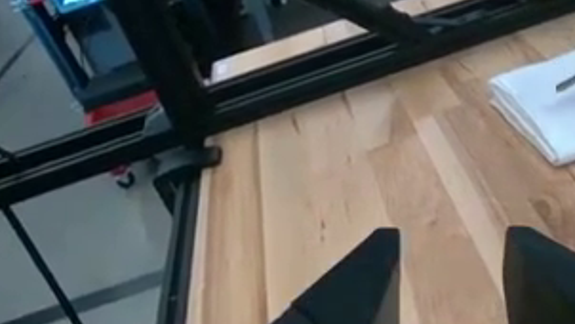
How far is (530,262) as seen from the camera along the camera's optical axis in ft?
0.28

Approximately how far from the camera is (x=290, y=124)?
567 mm

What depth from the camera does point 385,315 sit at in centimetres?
7.4

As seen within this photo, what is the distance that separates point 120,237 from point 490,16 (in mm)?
1685

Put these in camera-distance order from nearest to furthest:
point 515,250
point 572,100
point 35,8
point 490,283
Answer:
point 515,250 < point 490,283 < point 572,100 < point 35,8

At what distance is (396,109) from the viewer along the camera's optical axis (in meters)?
0.52

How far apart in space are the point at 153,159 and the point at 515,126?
0.33m

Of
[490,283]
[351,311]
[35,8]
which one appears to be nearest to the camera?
[351,311]

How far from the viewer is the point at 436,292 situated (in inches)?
13.42

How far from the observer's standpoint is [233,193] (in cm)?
50.6

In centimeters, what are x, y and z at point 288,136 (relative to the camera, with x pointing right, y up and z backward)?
(0.3, 2.3, -55.2)

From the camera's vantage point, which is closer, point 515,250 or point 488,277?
point 515,250

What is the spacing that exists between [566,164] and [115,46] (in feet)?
7.16

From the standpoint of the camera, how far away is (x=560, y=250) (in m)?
0.09

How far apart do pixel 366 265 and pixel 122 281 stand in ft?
6.09

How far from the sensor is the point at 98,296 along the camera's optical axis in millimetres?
1835

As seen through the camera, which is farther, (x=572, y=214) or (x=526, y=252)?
(x=572, y=214)

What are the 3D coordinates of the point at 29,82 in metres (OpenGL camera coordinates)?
(-1.313, 0.413, -3.462)

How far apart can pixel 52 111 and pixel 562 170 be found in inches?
113.17

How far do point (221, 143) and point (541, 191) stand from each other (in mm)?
303

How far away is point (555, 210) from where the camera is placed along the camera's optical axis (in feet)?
1.17

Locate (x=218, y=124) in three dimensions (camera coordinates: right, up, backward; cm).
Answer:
(-6.2, 3.5, -59.7)

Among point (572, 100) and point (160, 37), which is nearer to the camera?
point (572, 100)
